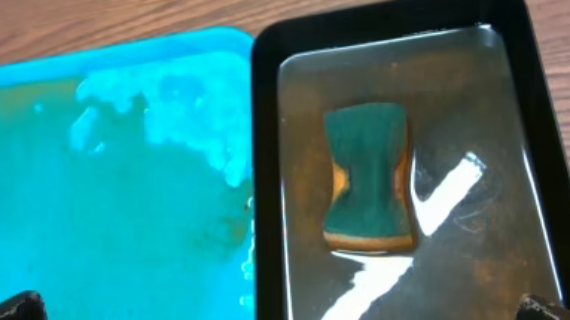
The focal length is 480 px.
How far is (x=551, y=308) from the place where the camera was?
0.08 m

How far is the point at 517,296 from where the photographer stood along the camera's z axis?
28.8 cm

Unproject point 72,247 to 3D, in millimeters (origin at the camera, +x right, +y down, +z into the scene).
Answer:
(-169, 69, 381)

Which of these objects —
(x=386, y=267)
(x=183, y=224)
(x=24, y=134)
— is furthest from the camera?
(x=24, y=134)

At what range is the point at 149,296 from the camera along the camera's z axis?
0.35 meters

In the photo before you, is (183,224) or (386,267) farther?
(183,224)

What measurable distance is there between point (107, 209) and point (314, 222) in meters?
0.17

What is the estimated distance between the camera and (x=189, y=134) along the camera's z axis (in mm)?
385

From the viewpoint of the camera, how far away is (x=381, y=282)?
0.31 meters

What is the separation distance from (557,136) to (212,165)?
23.2 centimetres

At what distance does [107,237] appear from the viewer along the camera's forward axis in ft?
1.23

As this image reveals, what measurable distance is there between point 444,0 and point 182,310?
0.28 m

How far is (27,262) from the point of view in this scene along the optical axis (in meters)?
0.39

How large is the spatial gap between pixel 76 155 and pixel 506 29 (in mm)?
352

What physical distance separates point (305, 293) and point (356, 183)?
0.08 metres

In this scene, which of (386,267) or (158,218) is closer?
(386,267)

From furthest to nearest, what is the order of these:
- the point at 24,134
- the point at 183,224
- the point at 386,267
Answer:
the point at 24,134 > the point at 183,224 > the point at 386,267

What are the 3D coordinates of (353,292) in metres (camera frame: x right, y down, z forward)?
(0.044, 0.085, 0.314)

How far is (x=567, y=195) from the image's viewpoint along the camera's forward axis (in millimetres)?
270

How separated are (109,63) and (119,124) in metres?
0.06

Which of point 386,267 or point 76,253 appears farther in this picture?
point 76,253

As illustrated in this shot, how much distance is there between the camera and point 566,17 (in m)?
0.34

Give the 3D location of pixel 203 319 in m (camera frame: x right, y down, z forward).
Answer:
(-0.056, 0.109, 0.335)
